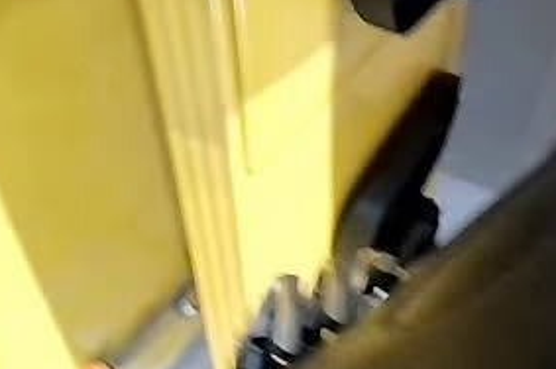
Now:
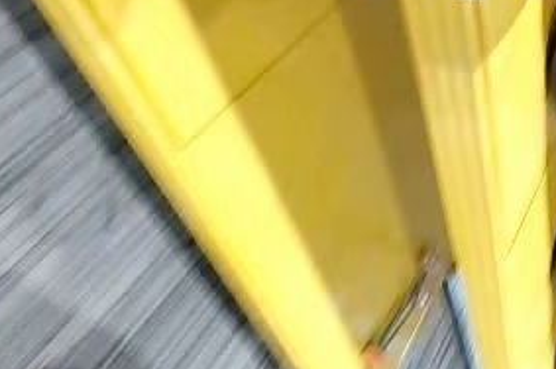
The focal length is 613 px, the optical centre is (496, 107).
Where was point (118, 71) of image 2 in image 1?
out of view
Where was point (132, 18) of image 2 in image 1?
out of view
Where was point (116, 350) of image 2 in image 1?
out of view
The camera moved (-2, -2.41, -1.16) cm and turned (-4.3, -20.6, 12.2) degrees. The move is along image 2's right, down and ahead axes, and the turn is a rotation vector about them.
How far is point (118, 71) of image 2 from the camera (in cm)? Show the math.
Same point in image 1: out of view, so can't triangulate
Estimated depth ≈ 55.7 cm
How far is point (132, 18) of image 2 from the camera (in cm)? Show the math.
Same point in image 1: out of view, so can't triangulate
Estimated depth ≈ 55.5 cm
